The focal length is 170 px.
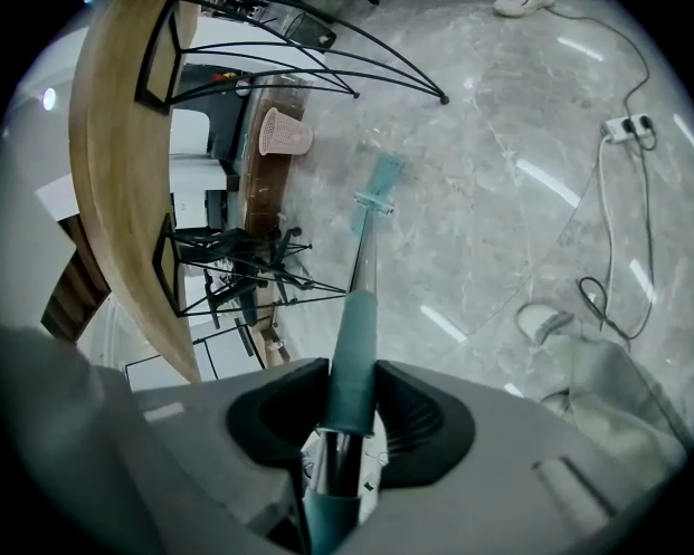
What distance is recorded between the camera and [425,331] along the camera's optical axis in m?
0.61

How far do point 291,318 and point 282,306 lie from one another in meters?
0.19

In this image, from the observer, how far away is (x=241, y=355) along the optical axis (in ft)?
8.74

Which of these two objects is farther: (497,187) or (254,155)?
(254,155)

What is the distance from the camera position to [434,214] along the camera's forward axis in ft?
1.64

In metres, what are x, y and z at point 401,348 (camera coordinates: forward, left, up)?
(0.710, -0.247, -0.325)

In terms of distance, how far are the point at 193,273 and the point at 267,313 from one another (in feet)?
4.35

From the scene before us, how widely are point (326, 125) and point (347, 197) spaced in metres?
0.47

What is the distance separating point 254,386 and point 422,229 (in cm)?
60.7

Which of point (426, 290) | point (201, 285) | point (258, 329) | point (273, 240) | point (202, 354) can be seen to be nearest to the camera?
point (426, 290)

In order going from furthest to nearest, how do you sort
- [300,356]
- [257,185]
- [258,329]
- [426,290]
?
[258,329] > [300,356] > [257,185] > [426,290]

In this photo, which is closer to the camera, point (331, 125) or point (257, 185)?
point (331, 125)

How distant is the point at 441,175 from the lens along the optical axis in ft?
1.47

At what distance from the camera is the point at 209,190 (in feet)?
4.54

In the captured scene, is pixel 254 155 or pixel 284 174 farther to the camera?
pixel 284 174

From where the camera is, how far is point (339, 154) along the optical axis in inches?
28.75

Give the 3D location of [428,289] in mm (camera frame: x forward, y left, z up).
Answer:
(571, -294, -45)

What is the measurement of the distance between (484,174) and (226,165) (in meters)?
1.93

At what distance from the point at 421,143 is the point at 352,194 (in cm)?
36.6

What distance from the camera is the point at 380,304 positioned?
750mm

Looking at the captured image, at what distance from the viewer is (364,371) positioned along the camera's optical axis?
0.10m

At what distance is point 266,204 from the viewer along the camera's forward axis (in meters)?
1.16

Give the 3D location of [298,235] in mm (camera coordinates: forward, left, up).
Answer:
(1118, 330, 291)
